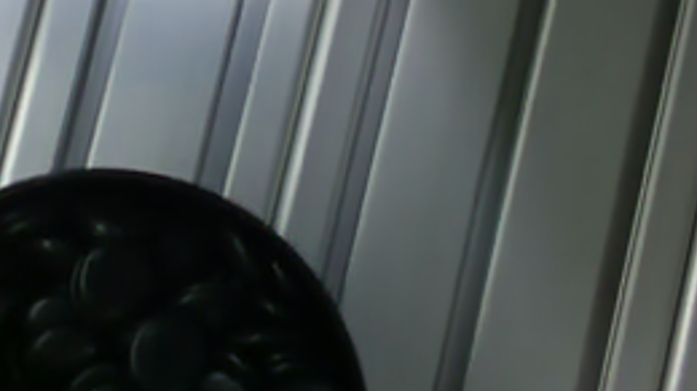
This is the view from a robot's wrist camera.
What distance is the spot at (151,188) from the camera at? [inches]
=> That's 11.5 inches.
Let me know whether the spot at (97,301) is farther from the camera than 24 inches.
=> No.
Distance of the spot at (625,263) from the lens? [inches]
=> Its depth is about 14.4 inches.
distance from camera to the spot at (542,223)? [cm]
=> Its depth is about 36.1 centimeters.
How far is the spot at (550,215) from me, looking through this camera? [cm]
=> Roughly 36.1 centimeters from the viewpoint.
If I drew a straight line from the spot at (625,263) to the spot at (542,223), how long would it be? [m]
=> approx 0.026 meters
